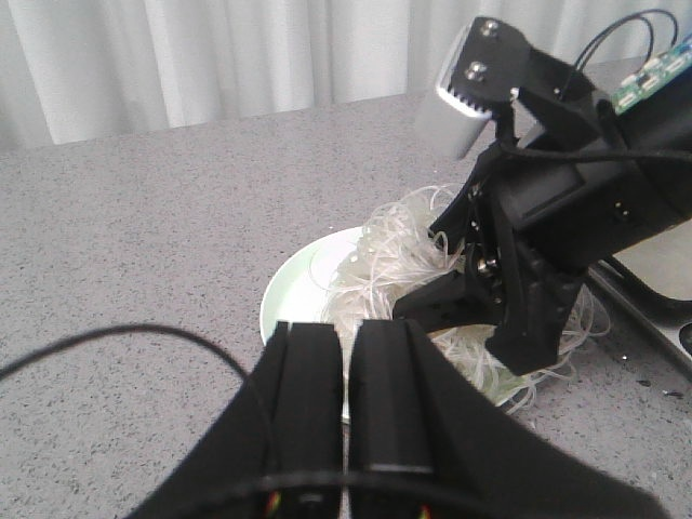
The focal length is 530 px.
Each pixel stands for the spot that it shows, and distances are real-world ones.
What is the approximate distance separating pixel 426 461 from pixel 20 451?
0.301m

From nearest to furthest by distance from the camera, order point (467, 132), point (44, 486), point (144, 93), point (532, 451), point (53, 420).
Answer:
point (532, 451) < point (467, 132) < point (44, 486) < point (53, 420) < point (144, 93)

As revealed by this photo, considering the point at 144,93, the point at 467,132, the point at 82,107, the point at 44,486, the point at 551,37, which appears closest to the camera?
the point at 467,132

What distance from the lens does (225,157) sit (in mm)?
564

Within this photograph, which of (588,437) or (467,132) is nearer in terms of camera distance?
(467,132)

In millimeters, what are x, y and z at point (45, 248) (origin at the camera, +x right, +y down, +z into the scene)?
(-248, 10, 441)

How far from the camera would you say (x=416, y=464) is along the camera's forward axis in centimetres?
7.8

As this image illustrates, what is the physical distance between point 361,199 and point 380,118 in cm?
18.2

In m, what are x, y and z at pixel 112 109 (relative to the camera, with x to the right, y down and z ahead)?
(-0.273, -0.147, 0.625)

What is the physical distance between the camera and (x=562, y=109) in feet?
0.662

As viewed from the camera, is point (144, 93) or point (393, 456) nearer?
point (393, 456)

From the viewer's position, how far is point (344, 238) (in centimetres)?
41.4

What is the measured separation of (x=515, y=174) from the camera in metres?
0.233

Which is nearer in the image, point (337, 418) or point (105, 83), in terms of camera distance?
point (337, 418)

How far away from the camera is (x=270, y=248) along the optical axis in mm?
435

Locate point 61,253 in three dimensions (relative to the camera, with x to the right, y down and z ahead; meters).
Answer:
(-0.233, 0.015, 0.436)

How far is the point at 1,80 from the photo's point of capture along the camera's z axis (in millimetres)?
564

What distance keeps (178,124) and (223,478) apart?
24.14 inches

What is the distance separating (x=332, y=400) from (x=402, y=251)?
22.0cm

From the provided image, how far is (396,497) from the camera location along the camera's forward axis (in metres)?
0.070

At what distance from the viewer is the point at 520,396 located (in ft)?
1.032

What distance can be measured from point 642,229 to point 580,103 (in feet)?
0.180

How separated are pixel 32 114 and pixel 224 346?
1.346 feet
